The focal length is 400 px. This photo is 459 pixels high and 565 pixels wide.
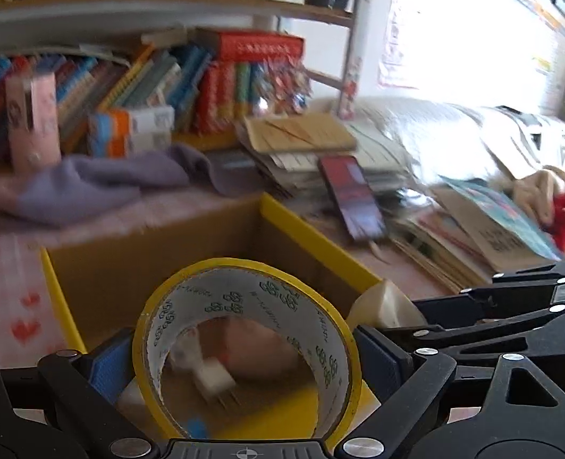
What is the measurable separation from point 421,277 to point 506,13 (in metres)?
1.873

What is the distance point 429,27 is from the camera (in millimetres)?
1343

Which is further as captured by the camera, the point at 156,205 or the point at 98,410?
the point at 156,205

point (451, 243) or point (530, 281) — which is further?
point (451, 243)

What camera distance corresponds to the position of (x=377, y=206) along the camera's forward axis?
2.050 ft

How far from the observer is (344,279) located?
36.1cm

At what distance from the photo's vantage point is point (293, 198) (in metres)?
0.645

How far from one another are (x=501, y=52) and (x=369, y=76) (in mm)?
1065

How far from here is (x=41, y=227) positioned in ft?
1.667

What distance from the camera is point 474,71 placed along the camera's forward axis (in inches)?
65.35

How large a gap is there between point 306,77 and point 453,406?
2.844ft

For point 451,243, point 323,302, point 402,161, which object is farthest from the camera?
point 402,161

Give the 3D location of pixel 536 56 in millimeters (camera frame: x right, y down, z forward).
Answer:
(1685, -1125, 2035)

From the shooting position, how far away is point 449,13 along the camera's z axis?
1.365 m

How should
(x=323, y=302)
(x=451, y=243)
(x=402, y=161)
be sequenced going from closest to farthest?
(x=323, y=302) → (x=451, y=243) → (x=402, y=161)

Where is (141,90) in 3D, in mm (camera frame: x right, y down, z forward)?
(-258, -260, 672)

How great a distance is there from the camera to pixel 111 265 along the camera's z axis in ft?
1.129

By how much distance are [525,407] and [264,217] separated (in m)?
0.380

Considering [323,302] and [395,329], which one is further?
[395,329]

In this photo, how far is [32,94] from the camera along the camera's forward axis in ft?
1.566

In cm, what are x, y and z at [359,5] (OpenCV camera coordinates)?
(17.2, -47.7, 74.3)

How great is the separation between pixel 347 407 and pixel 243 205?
31.6 cm

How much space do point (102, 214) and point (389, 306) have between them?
49.0cm
